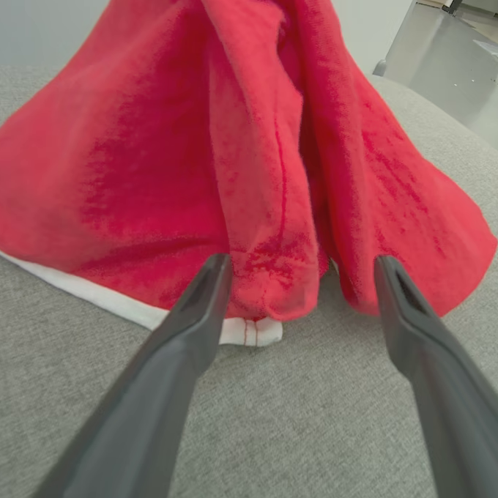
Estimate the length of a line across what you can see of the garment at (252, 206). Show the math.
Actual span ≈ 16.2 cm
Endpoints: (77, 53), (373, 312)
Span in the image = √((373 - 77)² + (312 - 53)²) = 393 px
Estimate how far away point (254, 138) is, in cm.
9.9
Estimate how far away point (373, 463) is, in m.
0.152
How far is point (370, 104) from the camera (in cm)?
15.0
